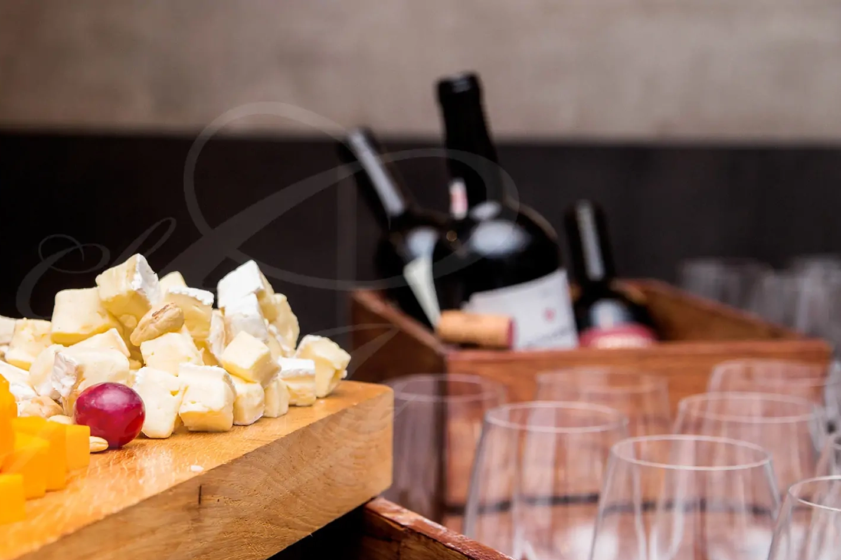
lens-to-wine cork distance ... 0.956m
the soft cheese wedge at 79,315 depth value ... 0.631m
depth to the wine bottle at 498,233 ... 1.059m
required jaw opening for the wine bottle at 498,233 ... 0.080m
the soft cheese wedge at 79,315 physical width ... 0.023m
